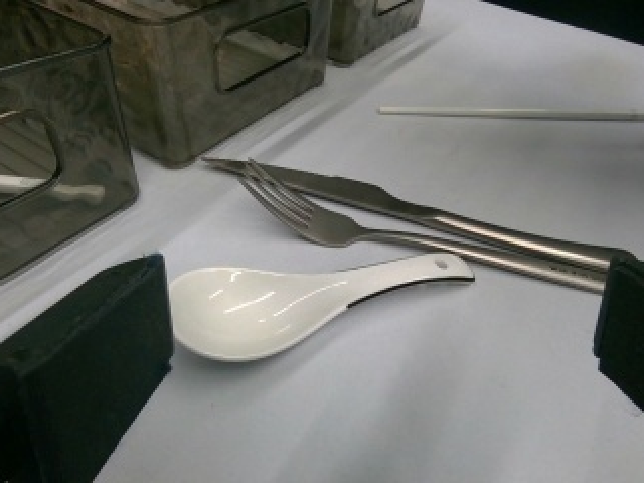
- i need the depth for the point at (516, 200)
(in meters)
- 0.247 meters
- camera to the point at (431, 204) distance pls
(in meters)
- 0.236 meters
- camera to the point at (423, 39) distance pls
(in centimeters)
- 41.0 centimeters
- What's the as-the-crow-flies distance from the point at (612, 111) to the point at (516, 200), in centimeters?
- 17.9 centimeters
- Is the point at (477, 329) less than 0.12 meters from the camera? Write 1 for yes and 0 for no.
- 0
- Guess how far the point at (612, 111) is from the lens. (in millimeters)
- 344 millimeters
